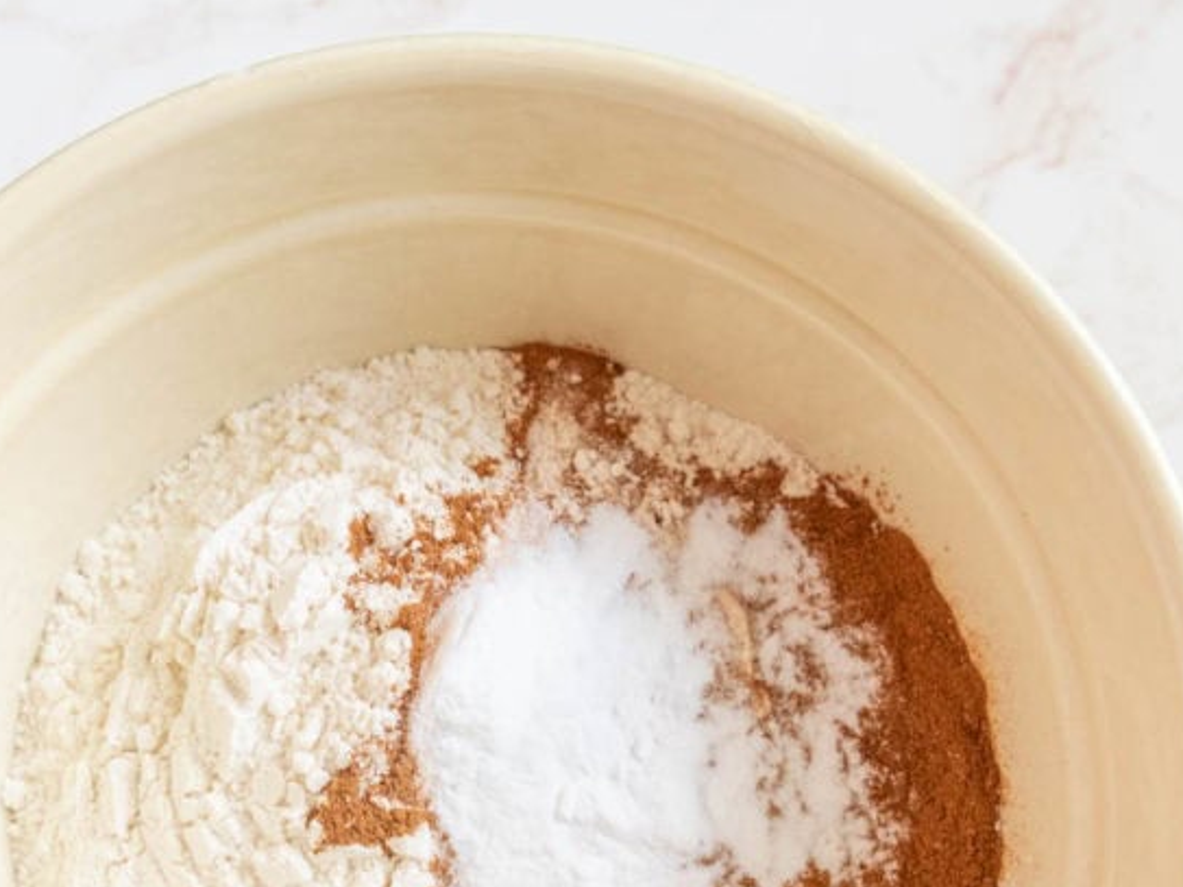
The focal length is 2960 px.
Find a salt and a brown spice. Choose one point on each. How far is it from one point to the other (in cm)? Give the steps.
Salt: pixel (641, 827), depth ≈ 44.8 cm
Brown spice: pixel (863, 591), depth ≈ 46.1 cm
Difference in the image plane ≈ 5.1 cm
Depth difference = 46.1 - 44.8 = 1.3 cm
Straight-line distance = √(difference in the image plane² + depth difference²) = √(5.1² + 1.3²) = 5.3 cm
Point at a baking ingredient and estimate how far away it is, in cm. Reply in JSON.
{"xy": [502, 820], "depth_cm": 44.7}
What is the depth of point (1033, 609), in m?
0.45
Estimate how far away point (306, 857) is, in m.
0.45
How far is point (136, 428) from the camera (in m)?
0.47
